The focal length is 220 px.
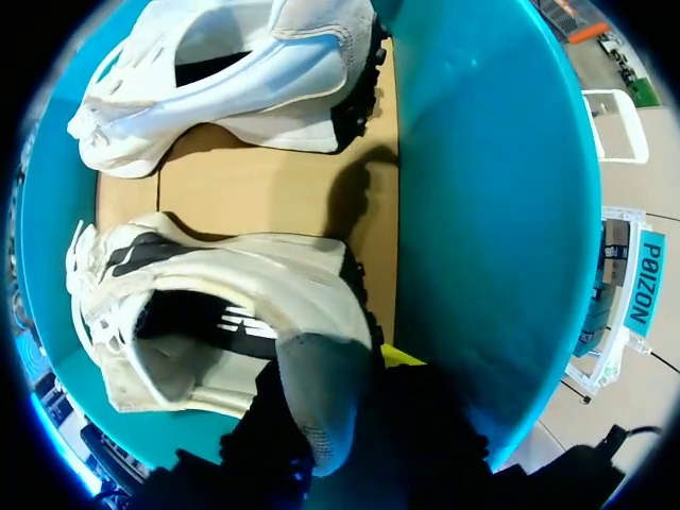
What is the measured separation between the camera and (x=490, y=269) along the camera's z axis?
6.1 cm

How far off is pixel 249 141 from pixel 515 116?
0.154 m

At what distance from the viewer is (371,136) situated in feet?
0.464

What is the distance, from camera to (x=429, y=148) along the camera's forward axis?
0.316 feet

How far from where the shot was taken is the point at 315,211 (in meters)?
0.150

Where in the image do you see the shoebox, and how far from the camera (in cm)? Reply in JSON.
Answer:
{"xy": [483, 213], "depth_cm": 6.2}

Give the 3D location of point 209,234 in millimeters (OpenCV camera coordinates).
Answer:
(-113, -21, 147)

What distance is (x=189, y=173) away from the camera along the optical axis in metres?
0.135

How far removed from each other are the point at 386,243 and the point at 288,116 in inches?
4.16

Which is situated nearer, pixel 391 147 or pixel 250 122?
pixel 250 122

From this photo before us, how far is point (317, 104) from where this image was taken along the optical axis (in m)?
0.090

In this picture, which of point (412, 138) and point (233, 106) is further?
point (412, 138)

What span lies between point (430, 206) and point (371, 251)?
0.211 feet

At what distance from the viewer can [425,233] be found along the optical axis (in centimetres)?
11.1

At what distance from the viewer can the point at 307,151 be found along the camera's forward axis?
13.8 cm

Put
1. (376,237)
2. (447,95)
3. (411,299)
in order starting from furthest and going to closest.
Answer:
(376,237)
(411,299)
(447,95)

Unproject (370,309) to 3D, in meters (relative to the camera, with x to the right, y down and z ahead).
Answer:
(0.012, 0.037, 0.166)

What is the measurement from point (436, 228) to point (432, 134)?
0.153 ft
